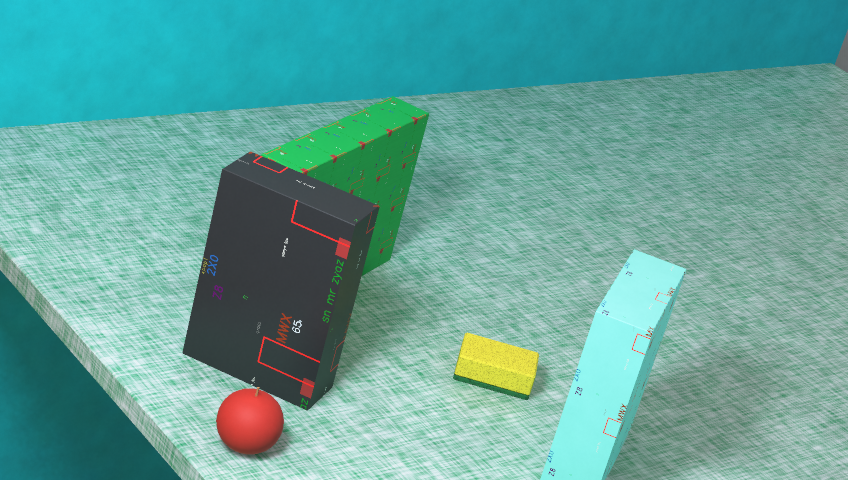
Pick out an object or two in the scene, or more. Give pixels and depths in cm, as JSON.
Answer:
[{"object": "box", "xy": [279, 279], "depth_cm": 197.6}]

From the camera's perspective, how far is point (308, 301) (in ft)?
6.467

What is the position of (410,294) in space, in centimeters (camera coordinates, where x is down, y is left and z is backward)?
(6.6, 1.6, -230.2)

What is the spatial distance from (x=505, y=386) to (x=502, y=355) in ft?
0.122

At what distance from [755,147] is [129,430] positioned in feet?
3.522

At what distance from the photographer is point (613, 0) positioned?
3.009 meters

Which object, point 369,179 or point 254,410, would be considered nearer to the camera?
point 254,410

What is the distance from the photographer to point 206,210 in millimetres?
2364

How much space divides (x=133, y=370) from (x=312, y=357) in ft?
0.630

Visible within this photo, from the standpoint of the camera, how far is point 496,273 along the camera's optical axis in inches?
94.69

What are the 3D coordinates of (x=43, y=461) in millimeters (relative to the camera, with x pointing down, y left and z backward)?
(325, 559, -2774)

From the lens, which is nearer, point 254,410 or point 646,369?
point 254,410

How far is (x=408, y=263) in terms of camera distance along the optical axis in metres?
2.371

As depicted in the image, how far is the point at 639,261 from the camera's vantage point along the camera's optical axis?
2.027 m

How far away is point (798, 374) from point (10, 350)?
107.6 centimetres

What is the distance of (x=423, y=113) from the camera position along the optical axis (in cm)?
226.8

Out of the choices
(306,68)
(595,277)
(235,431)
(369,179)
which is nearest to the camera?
(235,431)

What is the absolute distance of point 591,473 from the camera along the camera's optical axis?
77.73 inches
